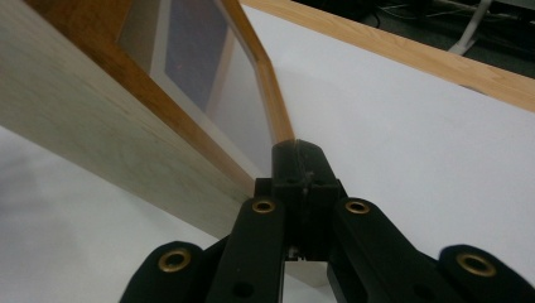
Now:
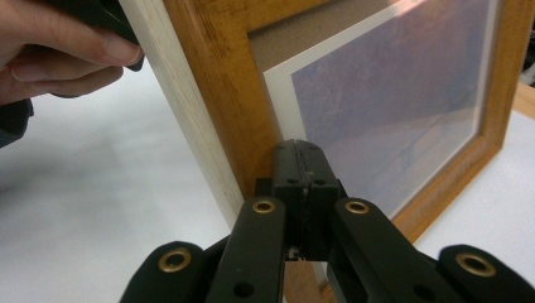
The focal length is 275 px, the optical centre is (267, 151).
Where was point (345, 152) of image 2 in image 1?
[216, 108]
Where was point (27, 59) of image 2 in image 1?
out of view
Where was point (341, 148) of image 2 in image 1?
[210, 105]
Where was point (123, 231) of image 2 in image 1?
[37, 223]
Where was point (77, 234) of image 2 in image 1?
out of view
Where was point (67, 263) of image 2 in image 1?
out of view
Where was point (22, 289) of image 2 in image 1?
out of view
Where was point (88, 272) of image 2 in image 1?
out of view
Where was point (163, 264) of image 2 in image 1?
on the gripper
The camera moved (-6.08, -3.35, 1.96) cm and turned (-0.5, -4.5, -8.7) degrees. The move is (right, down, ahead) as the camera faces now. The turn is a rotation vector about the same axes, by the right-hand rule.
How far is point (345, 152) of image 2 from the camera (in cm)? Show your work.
Match in image 1: (216, 108)
Lens distortion: small
Without the rotation = (216, 108) rotated by (0.5, 4.5, 8.7) degrees = (245, 100)
Disparity in x = 245 − 345 = -100 px
Pixels from centre = 245 − 267 = -22 px
Depth = (focal length × move right − pixels from centre × move ahead) / disparity = (275 × (-6.08) − (-22) × 1.96) / (-100) = (-1672 − (-43.12)) / (-100) = -1628.88 / (-100) = 16.3 cm
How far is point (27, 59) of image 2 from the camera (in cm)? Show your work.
Match in image 1: out of view, so can't triangulate
Depth ≈ 13.0 cm
